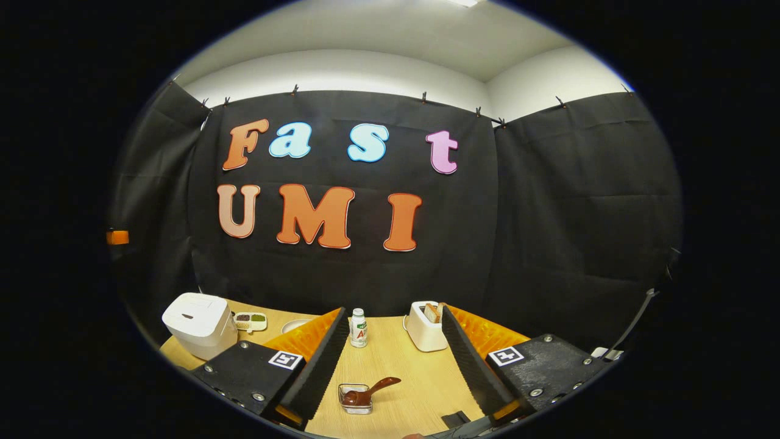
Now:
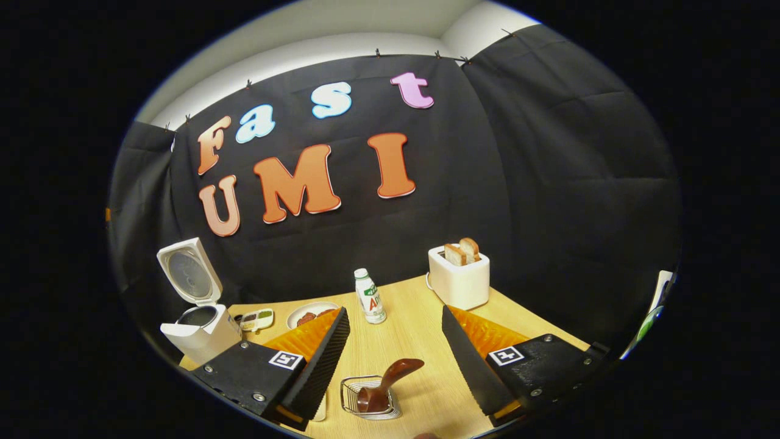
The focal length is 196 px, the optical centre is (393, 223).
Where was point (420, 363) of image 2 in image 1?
[398, 380]
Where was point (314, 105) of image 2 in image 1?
[351, 143]
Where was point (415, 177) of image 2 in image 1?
[418, 238]
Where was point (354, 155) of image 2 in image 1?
[373, 206]
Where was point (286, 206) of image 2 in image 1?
[301, 233]
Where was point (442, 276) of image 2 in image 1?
[417, 325]
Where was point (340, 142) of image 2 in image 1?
[364, 191]
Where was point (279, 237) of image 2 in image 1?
[286, 255]
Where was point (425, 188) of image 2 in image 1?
[423, 249]
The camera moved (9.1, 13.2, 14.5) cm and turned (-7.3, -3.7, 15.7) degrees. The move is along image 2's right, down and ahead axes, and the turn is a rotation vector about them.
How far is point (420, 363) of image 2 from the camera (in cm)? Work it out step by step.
Match in image 1: (398, 380)
Lens distortion: too large to triangulate
Depth by eye ≈ 15.6 cm
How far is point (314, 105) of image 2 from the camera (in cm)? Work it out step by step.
Match in image 1: (351, 143)
Lens distortion: too large to triangulate
Depth by eye ≈ 68.9 cm
